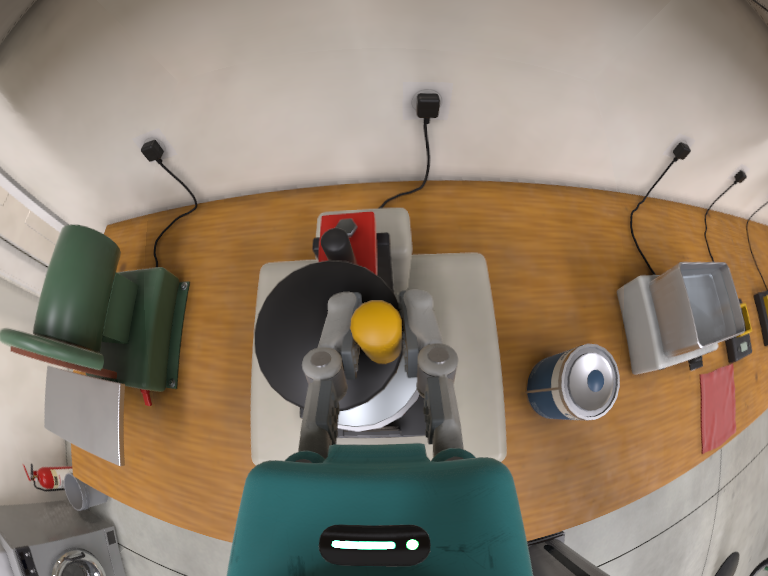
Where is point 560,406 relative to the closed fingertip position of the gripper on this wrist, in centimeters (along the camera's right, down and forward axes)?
(24.2, 14.8, 22.8)

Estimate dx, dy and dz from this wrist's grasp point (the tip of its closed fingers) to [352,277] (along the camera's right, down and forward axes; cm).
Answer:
(-1.3, -1.9, 2.3)

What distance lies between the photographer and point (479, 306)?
397mm

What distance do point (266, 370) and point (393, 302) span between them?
6.6 centimetres

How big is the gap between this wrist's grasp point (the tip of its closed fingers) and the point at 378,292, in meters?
0.023

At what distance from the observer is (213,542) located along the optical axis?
1018 millimetres

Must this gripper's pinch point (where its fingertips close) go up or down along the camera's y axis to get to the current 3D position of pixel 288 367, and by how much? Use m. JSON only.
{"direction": "down", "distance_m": 0.021}

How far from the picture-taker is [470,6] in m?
0.264

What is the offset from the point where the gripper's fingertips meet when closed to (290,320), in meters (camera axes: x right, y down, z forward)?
(-0.042, 0.001, 0.017)

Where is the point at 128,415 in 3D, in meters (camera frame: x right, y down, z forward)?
(-0.539, 0.269, 0.444)

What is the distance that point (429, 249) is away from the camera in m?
0.553

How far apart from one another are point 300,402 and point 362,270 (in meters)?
0.067

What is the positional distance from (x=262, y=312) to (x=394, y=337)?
7.8 centimetres

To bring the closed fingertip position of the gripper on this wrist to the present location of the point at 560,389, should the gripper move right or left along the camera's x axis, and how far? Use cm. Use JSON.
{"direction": "right", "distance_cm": 23.5}

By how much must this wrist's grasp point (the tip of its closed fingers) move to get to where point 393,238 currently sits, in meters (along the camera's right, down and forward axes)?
(0.011, -0.063, 0.181)

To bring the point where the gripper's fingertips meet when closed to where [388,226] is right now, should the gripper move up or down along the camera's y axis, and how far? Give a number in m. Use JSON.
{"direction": "up", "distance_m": 0.076}

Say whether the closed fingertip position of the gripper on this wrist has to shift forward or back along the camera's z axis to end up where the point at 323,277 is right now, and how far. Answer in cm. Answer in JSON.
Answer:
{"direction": "forward", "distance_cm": 2.4}

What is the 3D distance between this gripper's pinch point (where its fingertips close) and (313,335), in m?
0.034

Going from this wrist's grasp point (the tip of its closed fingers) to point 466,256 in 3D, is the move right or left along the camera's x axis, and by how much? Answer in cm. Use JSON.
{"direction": "right", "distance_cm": 11.9}

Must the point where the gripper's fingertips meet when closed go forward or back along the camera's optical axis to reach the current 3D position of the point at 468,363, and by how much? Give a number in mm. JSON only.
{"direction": "forward", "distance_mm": 251}
